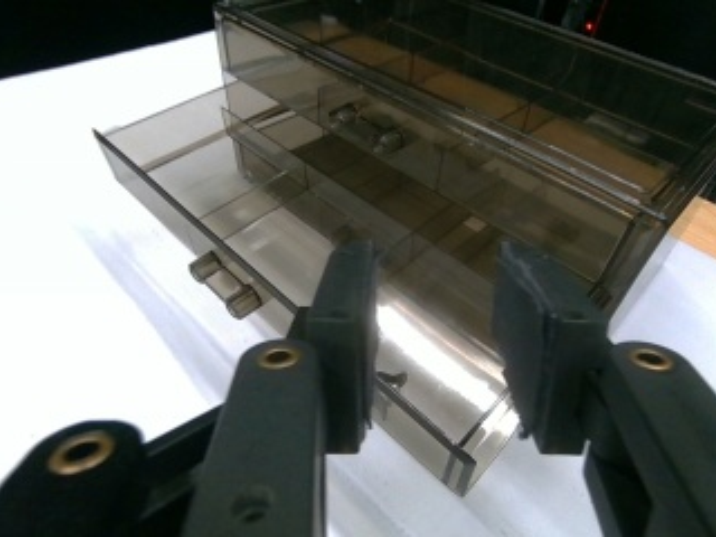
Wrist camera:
I wonder if the spot at column 153, row 70 is further away from the camera than the spot at column 562, row 92. True or false? true
Next: the drawer box @ column 462, row 168 or the spot at column 424, row 450, which is closer to the camera? Reply in plain English. I'd say the spot at column 424, row 450.
Estimate the true distance between the spot at column 582, row 68 and the drawer box @ column 462, row 168. Reply in plain English. ~4.7 inches
Estimate the camera's range to the spot at column 544, row 245. Reply in plain English. Somewhere near 6.6 inches.
depth of the spot at column 343, row 464
Reply in plain English. It's 7.4 inches away.
